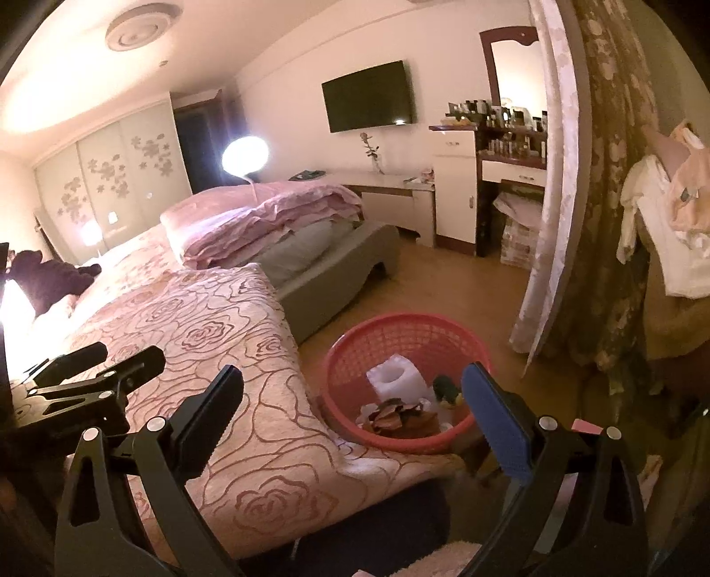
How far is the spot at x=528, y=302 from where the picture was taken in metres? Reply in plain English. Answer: Close to 0.74 metres.
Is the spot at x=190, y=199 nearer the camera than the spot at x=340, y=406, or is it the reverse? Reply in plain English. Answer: That's the spot at x=340, y=406.
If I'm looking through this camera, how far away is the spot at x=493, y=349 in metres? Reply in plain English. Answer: About 0.96 metres from the camera.
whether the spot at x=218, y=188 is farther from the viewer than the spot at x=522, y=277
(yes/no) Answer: Yes
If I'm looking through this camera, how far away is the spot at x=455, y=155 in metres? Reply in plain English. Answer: That's 1.30 metres.
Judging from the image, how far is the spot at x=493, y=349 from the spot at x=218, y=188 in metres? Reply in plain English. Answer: Around 2.37 metres.
